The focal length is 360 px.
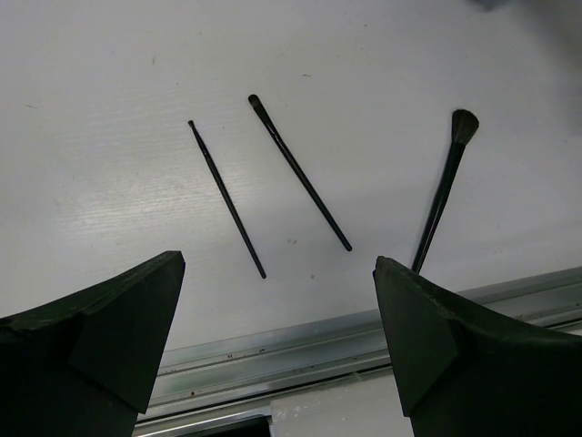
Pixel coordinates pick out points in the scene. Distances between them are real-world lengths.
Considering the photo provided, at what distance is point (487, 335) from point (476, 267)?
345mm

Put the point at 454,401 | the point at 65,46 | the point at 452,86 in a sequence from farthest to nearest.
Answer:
the point at 452,86 → the point at 65,46 → the point at 454,401

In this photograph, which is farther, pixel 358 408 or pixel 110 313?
pixel 358 408

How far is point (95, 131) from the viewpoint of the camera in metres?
0.324

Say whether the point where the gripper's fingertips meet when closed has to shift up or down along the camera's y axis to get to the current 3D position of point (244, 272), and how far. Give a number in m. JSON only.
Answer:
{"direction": "down", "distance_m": 0.032}

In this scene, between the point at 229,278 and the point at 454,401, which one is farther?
the point at 229,278

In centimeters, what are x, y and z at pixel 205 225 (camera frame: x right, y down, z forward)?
(-8.1, 0.3, 33.9)

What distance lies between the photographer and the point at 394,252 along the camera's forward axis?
0.361m

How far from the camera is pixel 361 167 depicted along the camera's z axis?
0.353 metres

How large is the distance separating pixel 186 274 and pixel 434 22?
1.143ft

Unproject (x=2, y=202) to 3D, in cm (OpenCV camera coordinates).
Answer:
(-26.0, -1.7, 31.8)

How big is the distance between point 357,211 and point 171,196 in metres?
0.180

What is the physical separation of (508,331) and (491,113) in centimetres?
36.3

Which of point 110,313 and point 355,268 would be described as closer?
point 110,313

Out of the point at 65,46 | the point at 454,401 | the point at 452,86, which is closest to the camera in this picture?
the point at 454,401

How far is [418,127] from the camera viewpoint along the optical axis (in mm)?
357

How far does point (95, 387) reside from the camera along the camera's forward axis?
0.086 metres

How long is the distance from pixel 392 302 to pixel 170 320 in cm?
8.4

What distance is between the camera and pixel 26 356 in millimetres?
63

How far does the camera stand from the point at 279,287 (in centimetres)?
34.9

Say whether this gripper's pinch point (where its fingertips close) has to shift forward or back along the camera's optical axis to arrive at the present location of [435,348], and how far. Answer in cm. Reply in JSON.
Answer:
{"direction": "back", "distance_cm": 6.3}

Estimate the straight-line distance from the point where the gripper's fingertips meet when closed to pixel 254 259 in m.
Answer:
0.197

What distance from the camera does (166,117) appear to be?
1.085ft

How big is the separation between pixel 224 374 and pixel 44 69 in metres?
0.329

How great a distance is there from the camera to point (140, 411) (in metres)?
0.112

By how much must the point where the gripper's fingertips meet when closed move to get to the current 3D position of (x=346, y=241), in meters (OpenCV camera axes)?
(0.061, 0.003, 0.203)

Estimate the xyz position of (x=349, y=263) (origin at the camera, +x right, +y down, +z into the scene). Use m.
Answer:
(0.058, 0.041, 0.356)
